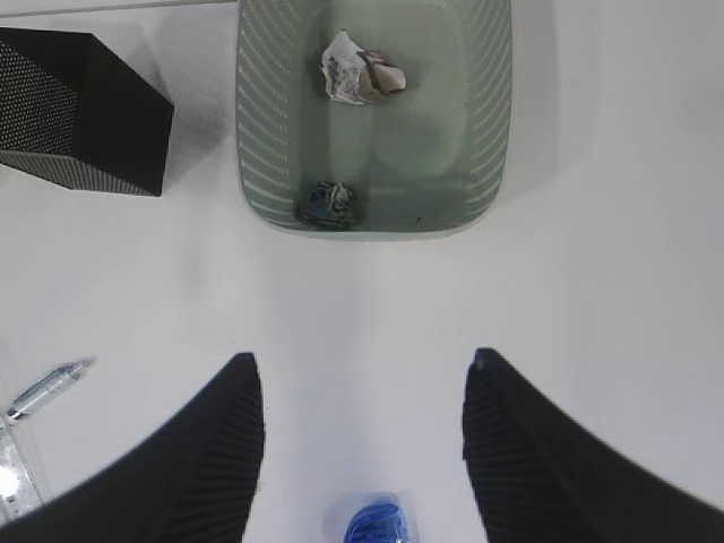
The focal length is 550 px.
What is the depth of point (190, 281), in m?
0.401
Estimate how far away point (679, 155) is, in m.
0.381
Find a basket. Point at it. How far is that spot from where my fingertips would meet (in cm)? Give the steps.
Where the fingertips would meet: pixel (358, 366), depth ≈ 12.1 cm
Basket: pixel (255, 112), depth ≈ 34.8 cm
Forward = object depth − fingertip depth = 34.8 − 12.1 = 22.7 cm
Right of the fingertips ≈ -6.7 cm
Down from the fingertips ≈ -11.1 cm
Total distance = √(forward² + right² + down²) = √(22.7² + (-6.7)² + (-11.1)²) = 26.1 cm
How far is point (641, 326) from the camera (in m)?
0.368
